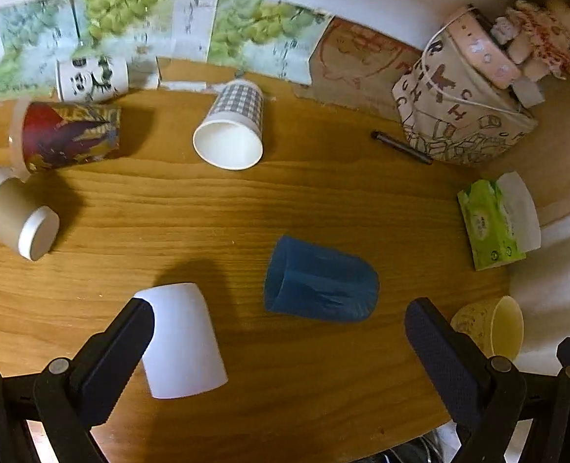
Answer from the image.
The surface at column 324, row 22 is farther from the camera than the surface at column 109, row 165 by 2.2 in.
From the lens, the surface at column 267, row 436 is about 9.6 in away.
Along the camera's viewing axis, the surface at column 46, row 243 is 8.6 in out.
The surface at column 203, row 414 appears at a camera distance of 9.2 in.
